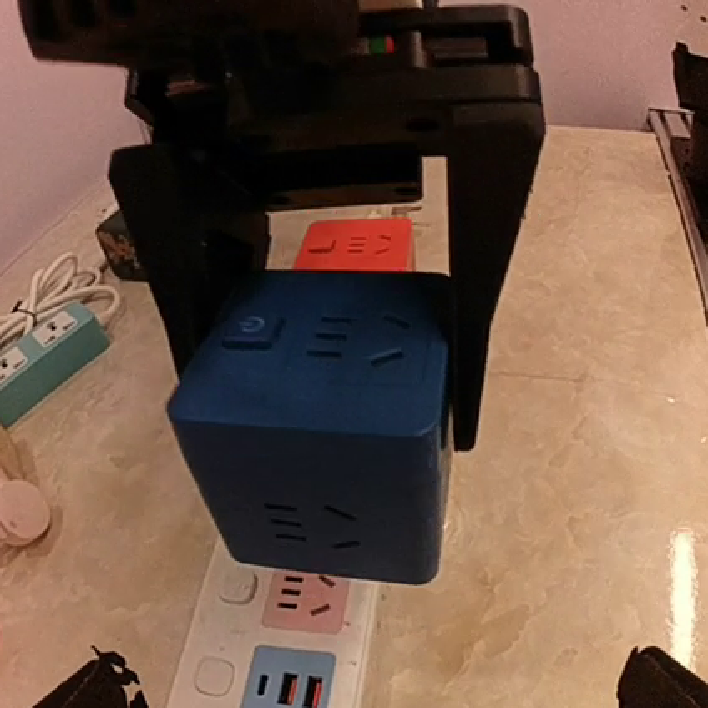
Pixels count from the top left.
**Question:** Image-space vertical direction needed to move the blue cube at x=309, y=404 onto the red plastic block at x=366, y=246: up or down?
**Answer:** Up

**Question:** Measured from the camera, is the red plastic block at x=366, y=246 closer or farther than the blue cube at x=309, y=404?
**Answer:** Farther

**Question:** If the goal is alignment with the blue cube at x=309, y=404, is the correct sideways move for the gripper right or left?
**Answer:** Left

